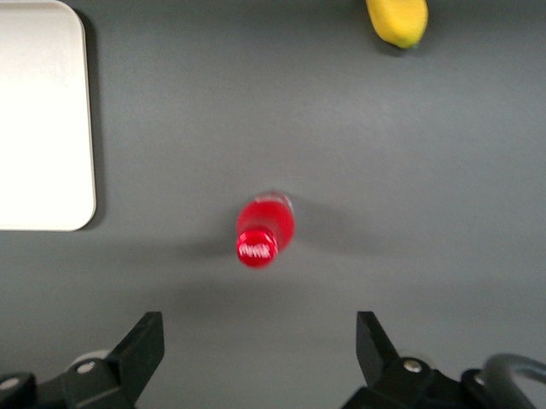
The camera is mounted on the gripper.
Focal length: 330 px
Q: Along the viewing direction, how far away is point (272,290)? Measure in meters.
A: 0.403 m.
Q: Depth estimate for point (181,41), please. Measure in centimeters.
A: 37.4 cm.
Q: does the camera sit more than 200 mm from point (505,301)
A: Yes.
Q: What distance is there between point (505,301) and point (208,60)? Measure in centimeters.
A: 45.7 cm.
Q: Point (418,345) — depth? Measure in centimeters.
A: 40.6 cm.
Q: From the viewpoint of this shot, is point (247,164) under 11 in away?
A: No.
